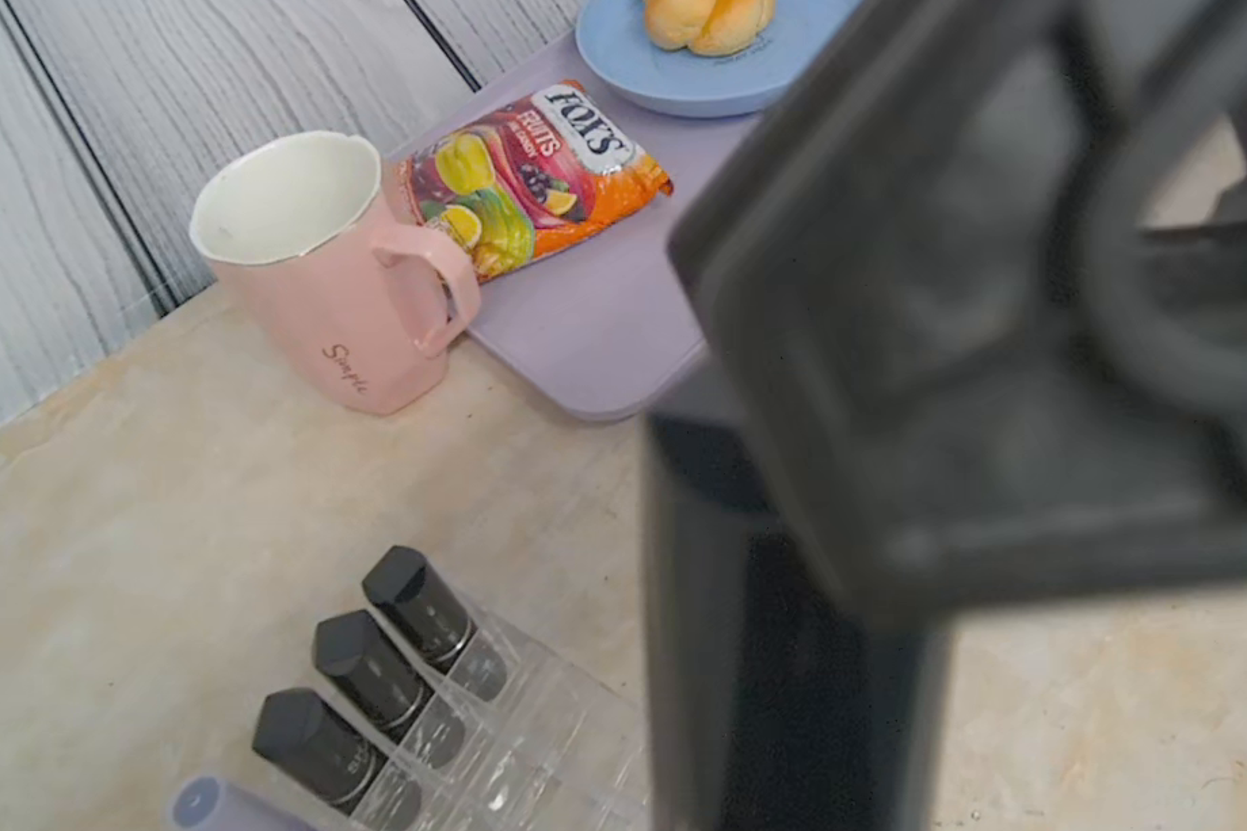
(1) In an unaltered print of this photo, which half, left or right, should you tell a friend to check for the pink mug?
Solution: Left.
(2) To centre the pink mug, which direction would be counterproductive to pan, right or left?
Solution: Right.
